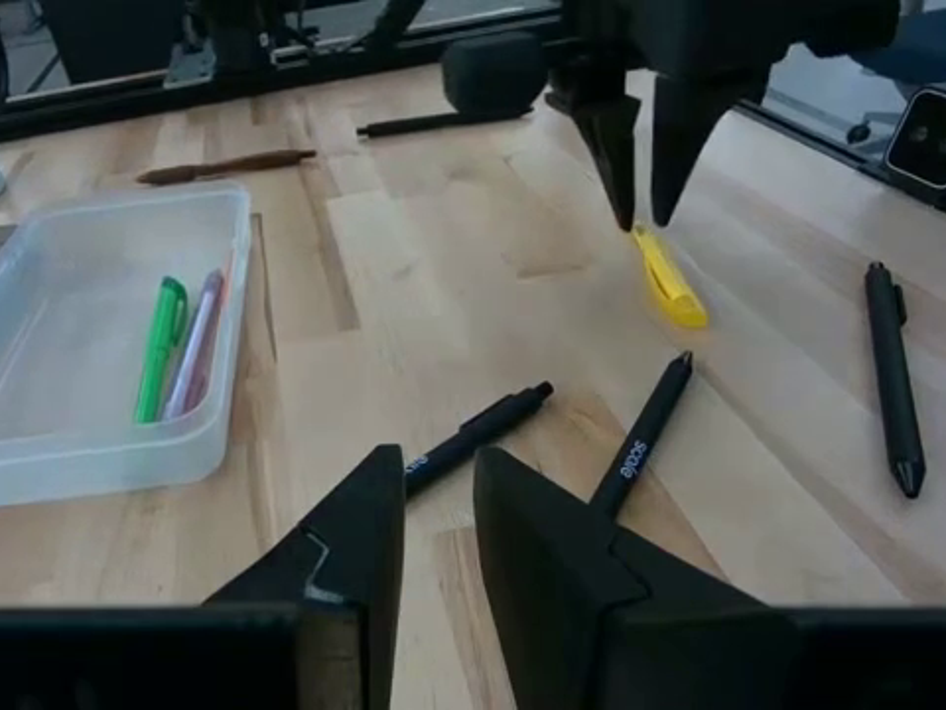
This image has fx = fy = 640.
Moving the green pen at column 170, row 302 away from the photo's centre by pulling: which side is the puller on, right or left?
Left.
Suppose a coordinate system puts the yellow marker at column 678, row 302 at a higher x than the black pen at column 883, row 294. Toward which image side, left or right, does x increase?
Left.
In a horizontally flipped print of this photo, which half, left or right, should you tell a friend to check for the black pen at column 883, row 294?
Left.
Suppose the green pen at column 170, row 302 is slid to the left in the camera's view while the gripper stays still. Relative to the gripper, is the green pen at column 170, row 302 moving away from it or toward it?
Away from it.
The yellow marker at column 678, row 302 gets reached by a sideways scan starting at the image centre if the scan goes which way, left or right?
Right.
